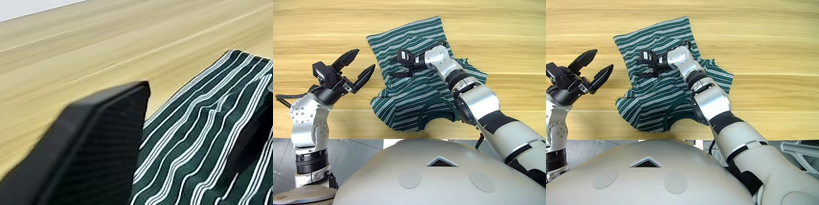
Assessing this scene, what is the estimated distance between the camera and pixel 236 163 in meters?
0.23

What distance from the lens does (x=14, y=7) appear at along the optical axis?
687 millimetres

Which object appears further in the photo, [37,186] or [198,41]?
[198,41]

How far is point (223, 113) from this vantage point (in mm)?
285

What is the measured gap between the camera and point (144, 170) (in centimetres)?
25.2

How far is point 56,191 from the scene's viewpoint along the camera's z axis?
59 mm

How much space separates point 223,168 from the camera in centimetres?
23.2

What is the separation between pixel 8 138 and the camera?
0.35m

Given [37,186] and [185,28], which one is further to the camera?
[185,28]

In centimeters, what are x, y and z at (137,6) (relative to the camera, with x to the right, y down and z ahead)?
(0.1, -21.5, 65.0)

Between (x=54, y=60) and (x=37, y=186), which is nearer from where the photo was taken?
(x=37, y=186)

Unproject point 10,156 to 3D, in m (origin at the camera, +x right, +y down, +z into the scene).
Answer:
(-0.118, 0.051, 0.329)

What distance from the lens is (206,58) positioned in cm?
38.9

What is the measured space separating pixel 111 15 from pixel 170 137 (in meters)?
0.42

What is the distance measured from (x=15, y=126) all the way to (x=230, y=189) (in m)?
0.26

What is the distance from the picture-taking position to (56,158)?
0.06m

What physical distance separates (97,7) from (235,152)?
559mm

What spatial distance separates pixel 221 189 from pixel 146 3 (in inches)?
20.53

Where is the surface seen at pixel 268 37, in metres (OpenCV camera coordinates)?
(0.197, -0.097, 0.401)

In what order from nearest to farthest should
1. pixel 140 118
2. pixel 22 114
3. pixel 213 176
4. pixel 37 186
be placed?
pixel 37 186
pixel 140 118
pixel 213 176
pixel 22 114

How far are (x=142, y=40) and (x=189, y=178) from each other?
0.30 m

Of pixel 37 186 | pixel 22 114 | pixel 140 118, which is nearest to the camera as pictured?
pixel 37 186

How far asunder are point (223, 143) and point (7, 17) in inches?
23.83
